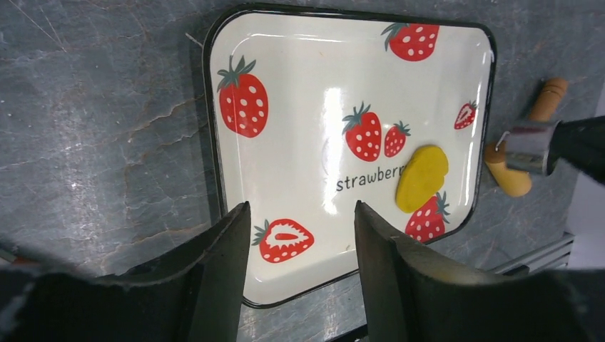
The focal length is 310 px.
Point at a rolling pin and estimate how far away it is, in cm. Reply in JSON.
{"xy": [513, 179], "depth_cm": 43.7}
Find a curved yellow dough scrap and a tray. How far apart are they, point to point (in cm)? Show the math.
Curved yellow dough scrap: at (427, 167), depth ≈ 37.3 cm
Tray: at (341, 88), depth ≈ 29.4 cm
Difference in the image plane ≈ 13.5 cm
Depth difference = 37.3 - 29.4 = 7.9 cm
Straight-line distance = sqrt(difference in the image plane^2 + depth difference^2) = sqrt(13.5^2 + 7.9^2) = 15.6 cm
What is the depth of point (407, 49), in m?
0.323
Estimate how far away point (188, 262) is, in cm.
8.0
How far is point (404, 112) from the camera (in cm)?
34.2
